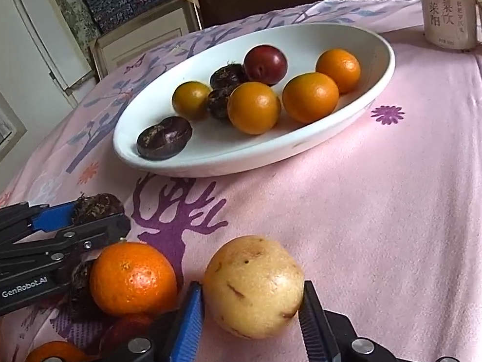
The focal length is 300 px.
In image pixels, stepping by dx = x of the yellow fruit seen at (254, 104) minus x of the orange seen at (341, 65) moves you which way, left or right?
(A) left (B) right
A
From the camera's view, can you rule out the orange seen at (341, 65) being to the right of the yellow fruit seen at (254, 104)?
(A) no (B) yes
A
